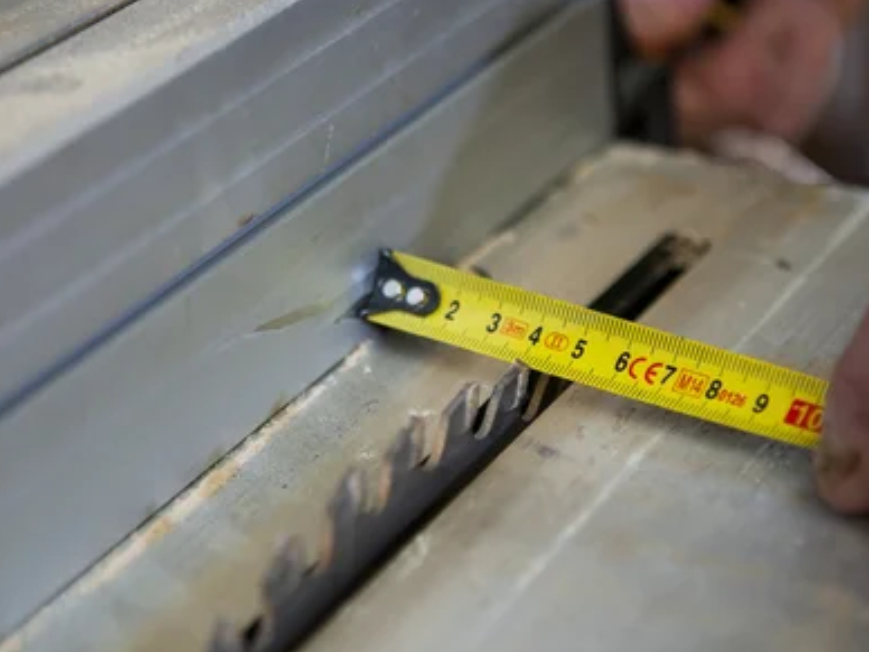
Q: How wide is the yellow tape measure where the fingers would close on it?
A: 15 millimetres
